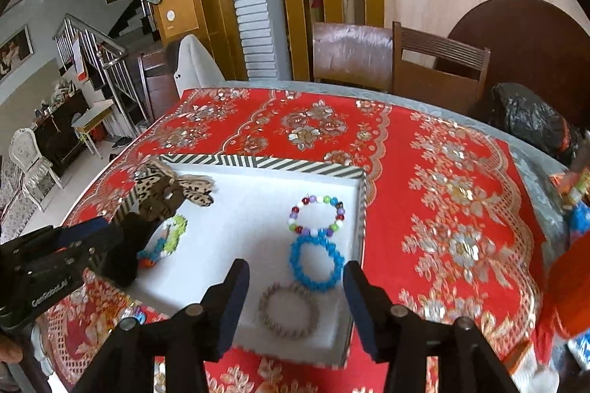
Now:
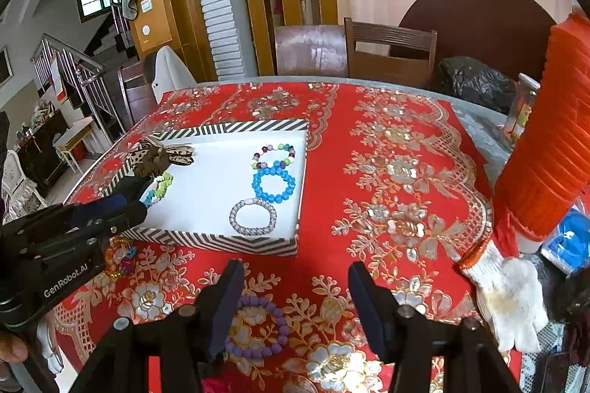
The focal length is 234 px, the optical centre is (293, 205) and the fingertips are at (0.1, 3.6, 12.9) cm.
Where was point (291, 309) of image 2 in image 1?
out of view
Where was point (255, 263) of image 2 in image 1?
[289, 369]
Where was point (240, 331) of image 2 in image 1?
out of view
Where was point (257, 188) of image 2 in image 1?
[296, 265]
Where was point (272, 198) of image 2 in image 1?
[314, 284]
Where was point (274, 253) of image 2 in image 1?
[314, 365]
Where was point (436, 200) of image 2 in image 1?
[493, 291]
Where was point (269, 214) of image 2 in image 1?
[309, 309]
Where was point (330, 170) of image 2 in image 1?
[386, 244]
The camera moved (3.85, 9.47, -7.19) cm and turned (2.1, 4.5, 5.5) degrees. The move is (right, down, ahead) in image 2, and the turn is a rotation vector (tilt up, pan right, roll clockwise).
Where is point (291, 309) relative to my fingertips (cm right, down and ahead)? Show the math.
In image 1: out of view, so can't triangulate
Depth by eye: about 20.7 cm
Right of the camera: about -0.2 cm
Down from the camera: about 9.9 cm
Offset = (right, down, depth) - fingertips = (-0.2, 9.9, 20.7) - (0.1, 3.6, 12.9) = (-0.3, 6.3, 7.8) cm
Would the fingertips close on that exact spot? no
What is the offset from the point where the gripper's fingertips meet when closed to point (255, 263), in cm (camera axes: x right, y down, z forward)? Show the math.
In image 1: (289, 369)
Lens distortion: too large to triangulate
Depth by eye: about 24.3 cm
Right of the camera: about -4.1 cm
Down from the camera: about 6.3 cm
Offset = (right, down, depth) - fingertips = (-4.1, 6.3, 24.3) - (0.1, 3.6, 12.9) = (-4.2, 2.7, 11.4) cm
Would the fingertips close on that exact spot? no
